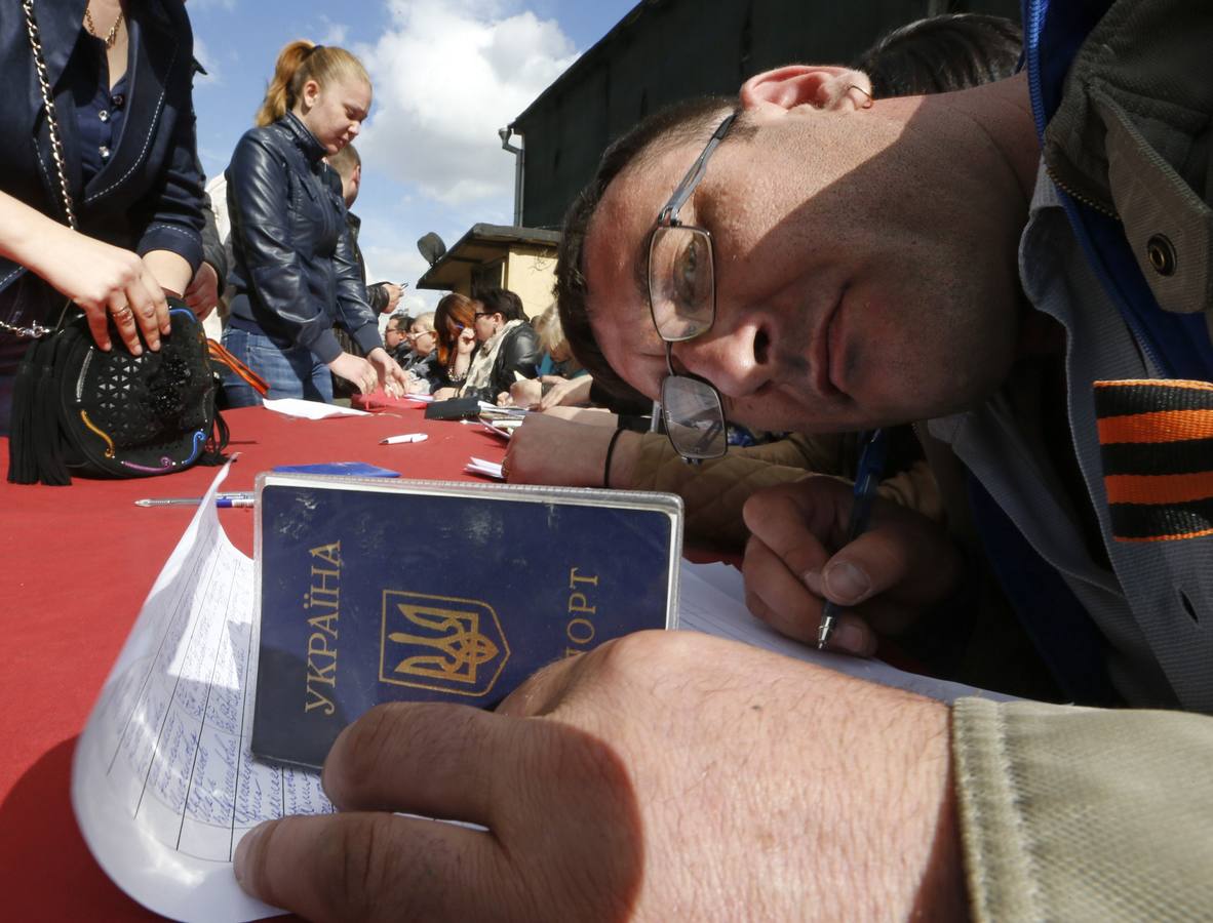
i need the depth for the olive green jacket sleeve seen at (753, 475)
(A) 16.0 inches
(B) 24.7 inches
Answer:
B
